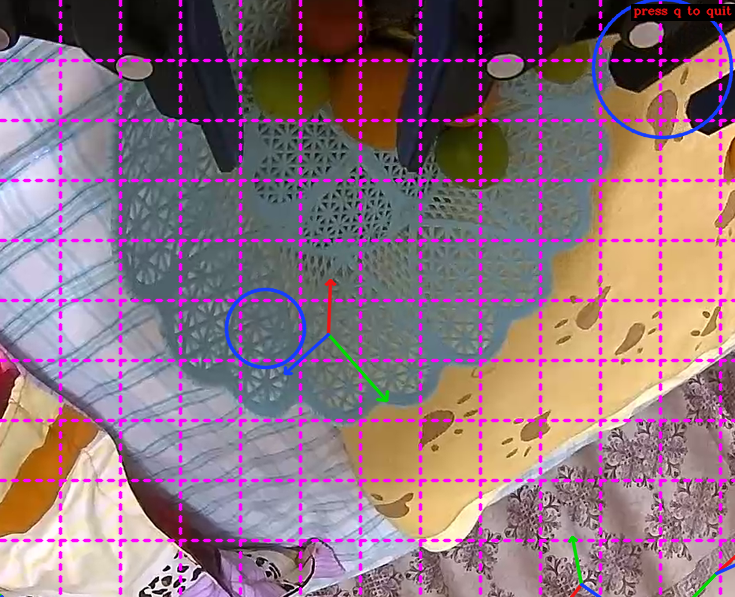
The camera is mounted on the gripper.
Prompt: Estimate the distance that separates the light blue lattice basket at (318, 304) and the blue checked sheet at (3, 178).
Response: Roughly 5.9 inches.

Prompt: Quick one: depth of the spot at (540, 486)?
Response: Roughly 31.2 inches.

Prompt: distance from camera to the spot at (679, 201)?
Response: Roughly 12.8 inches.

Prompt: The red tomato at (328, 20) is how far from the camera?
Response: Roughly 5.5 inches.

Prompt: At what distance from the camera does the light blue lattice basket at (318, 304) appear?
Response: Roughly 8.8 inches.

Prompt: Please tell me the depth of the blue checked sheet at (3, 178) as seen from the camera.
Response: Roughly 5.8 inches.

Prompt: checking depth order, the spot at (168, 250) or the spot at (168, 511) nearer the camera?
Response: The spot at (168, 250).

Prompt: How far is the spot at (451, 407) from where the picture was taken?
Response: Roughly 14.7 inches.

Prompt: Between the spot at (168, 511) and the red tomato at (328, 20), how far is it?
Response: Roughly 12.3 inches.

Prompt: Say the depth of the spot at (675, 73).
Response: Roughly 9.5 inches.

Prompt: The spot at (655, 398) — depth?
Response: Roughly 21.5 inches.

